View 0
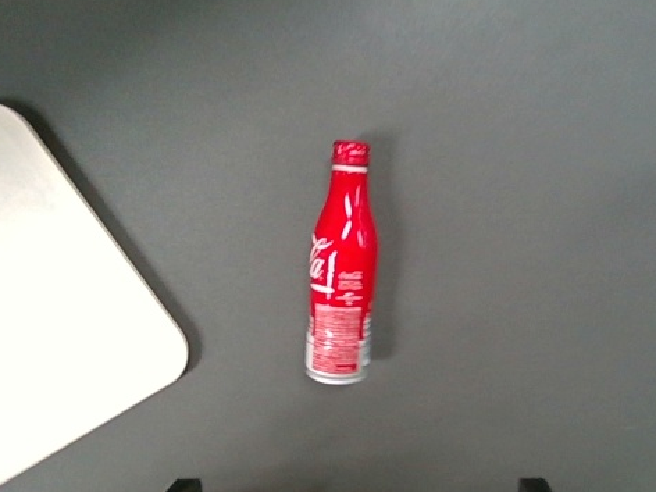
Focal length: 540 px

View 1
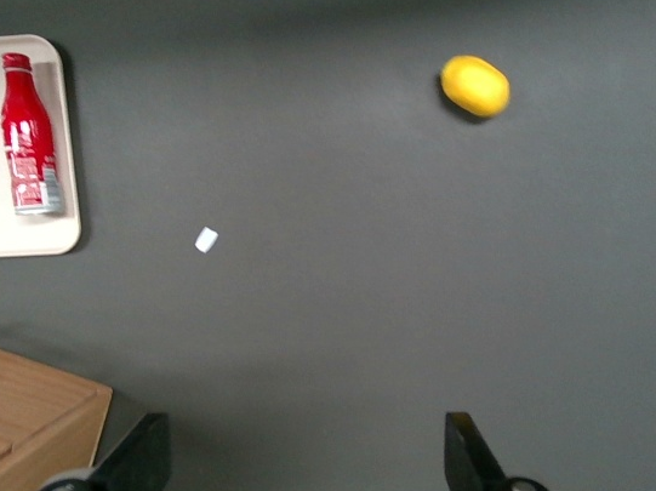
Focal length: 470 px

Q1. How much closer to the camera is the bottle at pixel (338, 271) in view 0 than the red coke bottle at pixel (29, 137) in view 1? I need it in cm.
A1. 15.2cm

